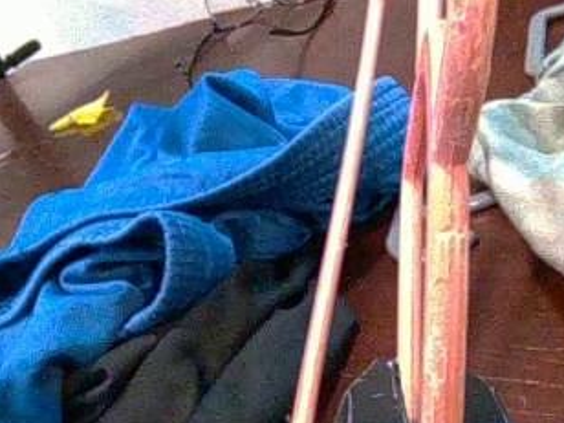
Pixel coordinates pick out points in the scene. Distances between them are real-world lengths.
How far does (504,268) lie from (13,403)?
174mm

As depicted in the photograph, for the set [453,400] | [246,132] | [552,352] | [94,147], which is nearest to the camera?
[453,400]

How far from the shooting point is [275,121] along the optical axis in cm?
38.8

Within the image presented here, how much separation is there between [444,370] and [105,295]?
0.212 metres

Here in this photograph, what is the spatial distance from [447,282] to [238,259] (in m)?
0.214

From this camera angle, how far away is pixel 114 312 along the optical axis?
0.266 m

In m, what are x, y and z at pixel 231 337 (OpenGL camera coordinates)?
(-0.017, -0.044, -0.258)

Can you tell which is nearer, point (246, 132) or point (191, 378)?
point (191, 378)

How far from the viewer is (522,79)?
0.375 meters

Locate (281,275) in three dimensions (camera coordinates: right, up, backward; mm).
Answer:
(0, -25, -292)

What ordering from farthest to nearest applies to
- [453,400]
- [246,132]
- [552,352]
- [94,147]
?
[94,147], [246,132], [552,352], [453,400]

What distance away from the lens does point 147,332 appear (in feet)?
0.859

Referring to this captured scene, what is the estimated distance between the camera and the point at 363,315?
0.272 meters

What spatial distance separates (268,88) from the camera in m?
0.446

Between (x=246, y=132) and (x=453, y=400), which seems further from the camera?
(x=246, y=132)

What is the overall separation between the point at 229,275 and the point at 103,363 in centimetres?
5.4

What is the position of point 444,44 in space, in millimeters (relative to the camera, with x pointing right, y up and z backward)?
(15, 15, -68)

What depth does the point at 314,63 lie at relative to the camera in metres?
0.553

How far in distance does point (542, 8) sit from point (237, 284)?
0.937ft

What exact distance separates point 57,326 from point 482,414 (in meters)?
0.202

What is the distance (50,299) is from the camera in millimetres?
270

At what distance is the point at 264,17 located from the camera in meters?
0.720
